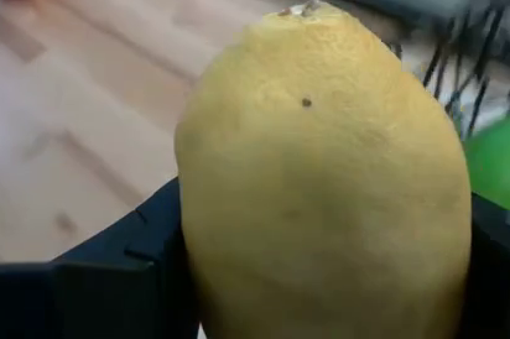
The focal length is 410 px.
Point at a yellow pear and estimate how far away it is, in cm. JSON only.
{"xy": [324, 180], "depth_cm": 6.1}
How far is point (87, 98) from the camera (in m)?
0.35
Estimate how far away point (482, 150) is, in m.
0.18
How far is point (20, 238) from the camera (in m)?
0.28
